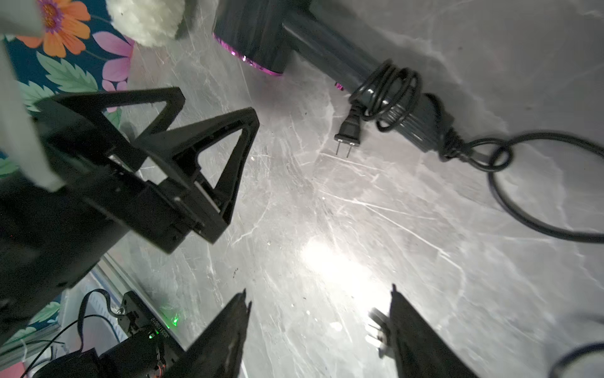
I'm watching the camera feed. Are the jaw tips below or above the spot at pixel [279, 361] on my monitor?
above

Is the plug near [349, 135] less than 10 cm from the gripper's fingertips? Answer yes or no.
no

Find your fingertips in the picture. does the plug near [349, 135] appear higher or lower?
higher

